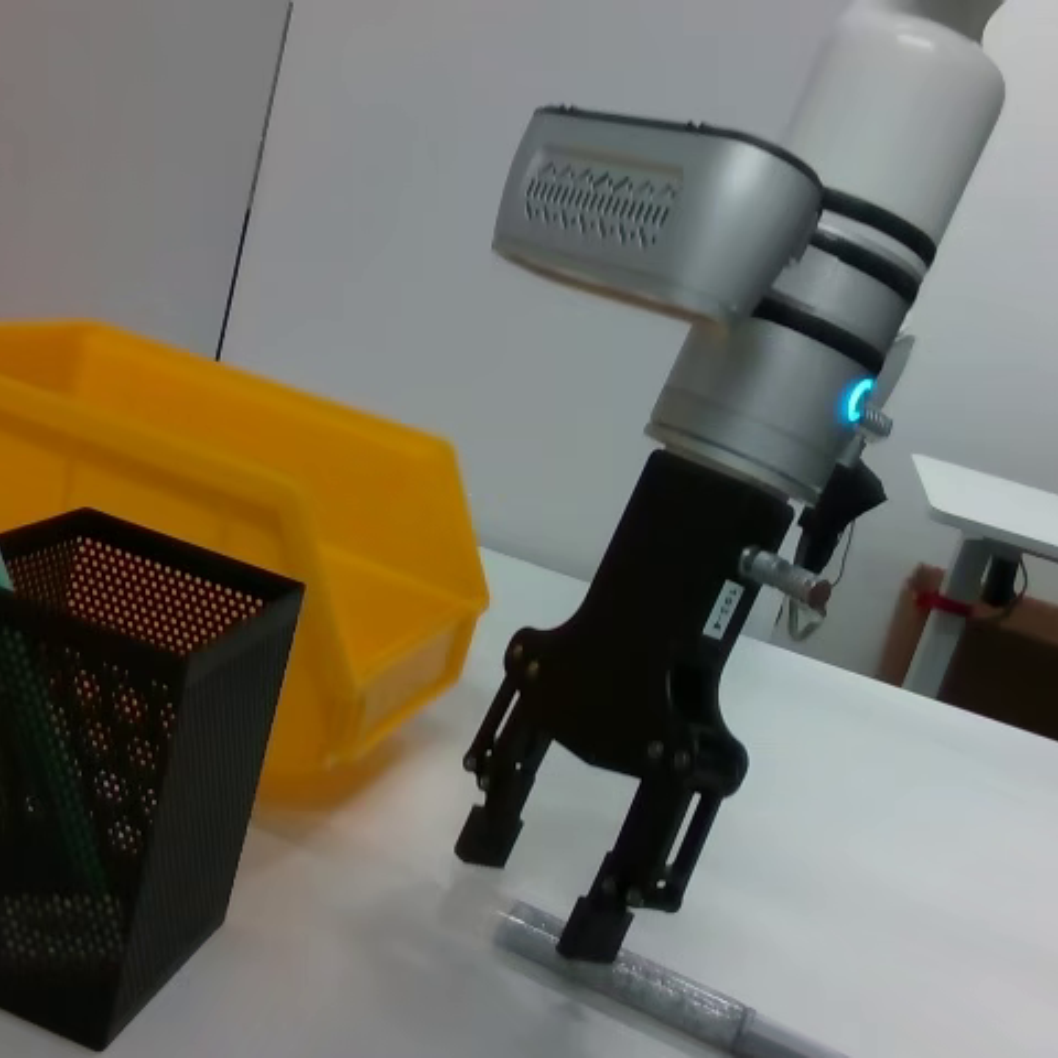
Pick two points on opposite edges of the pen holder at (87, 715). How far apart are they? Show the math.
Physical span ≈ 13.0 cm
Edge pixels: (10, 1009), (127, 523)
Span in pixels = √((127 - 10)² + (1009 - 523)²) = 500 px
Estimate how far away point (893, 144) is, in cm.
34.6
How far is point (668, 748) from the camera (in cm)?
35.7
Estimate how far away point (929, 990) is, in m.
0.469
